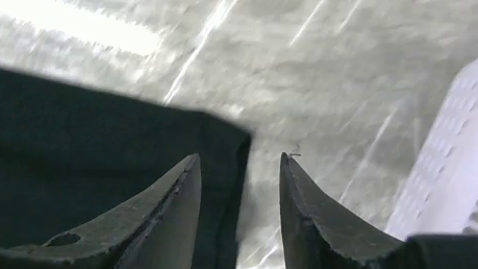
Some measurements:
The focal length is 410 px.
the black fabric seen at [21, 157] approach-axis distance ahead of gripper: 4.5 centimeters
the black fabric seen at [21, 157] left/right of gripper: left
